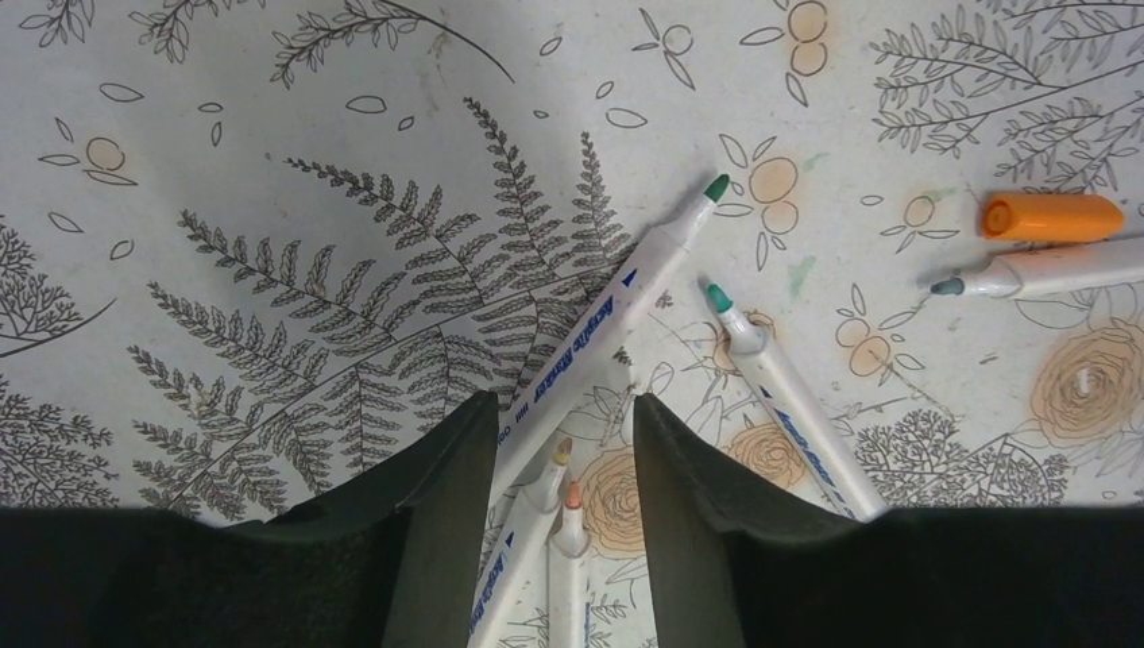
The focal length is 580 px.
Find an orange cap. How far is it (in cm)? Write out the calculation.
Location: (1052, 218)
Opposite edges: (1052, 242), (1053, 193)
Size in pixels = √((1053 - 1052)² + (242 - 193)²) = 49 px
Physical size ≈ 1.3 cm
Distance from the camera = focal length · physical size / size in pixels = 580 · 1.3 / 49 = 15.4 cm
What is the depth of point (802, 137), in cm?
14.4
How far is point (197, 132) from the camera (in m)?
0.129
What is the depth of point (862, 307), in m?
0.162
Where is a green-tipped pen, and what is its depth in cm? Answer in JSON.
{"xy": [634, 277], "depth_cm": 14.2}
